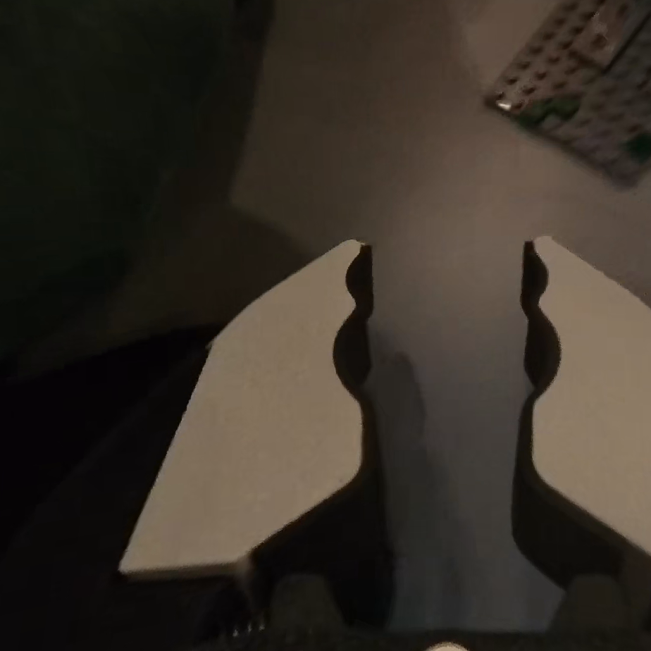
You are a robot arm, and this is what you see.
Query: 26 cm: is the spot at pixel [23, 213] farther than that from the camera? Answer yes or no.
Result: no
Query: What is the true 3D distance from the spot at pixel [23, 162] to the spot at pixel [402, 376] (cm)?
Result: 12.7 cm
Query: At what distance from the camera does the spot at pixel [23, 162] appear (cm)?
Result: 18.0 cm
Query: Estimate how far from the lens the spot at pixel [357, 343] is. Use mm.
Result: 108 mm
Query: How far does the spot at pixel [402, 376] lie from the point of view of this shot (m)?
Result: 0.190 m
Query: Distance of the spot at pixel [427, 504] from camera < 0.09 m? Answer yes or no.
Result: no
